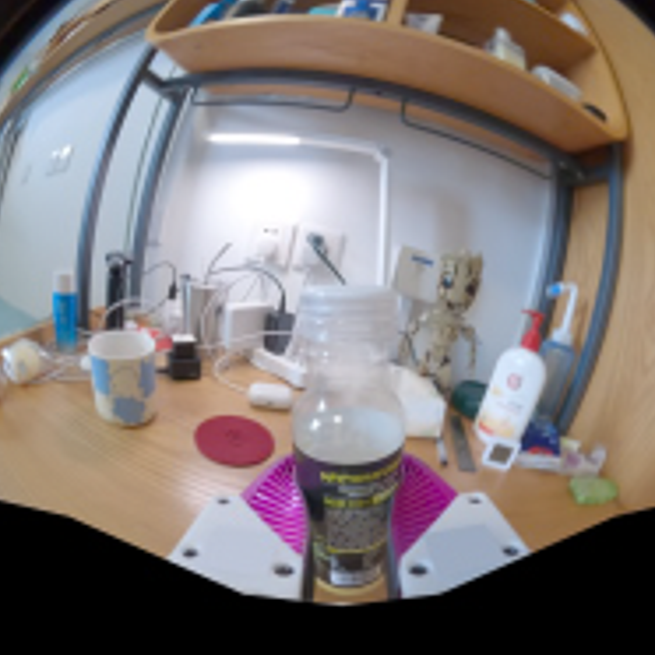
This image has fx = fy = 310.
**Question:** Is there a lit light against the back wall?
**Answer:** Yes, there is.

**Question:** Is pixel (177, 262) in excess of 300 mm from the lens?
**Answer:** Yes

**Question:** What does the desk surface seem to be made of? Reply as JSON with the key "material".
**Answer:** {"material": "wood"}

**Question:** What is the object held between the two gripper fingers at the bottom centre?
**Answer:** A clear plastic bottle

**Question:** The red-capped white bottle at (512, 392) is how far from the camera? [millimeters]
**Answer:** Relative to the camera, the red-capped white bottle at (512, 392) sits at a depth of 350 mm.

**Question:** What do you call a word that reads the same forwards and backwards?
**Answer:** A palindrome

